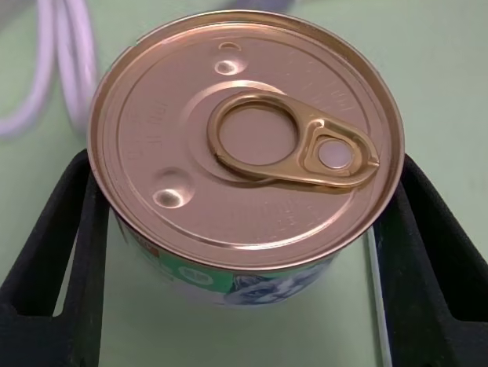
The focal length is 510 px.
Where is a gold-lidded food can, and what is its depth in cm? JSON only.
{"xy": [247, 124], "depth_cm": 10.8}
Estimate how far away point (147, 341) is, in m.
0.165
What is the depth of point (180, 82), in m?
0.113
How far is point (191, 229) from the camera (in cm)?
9.7
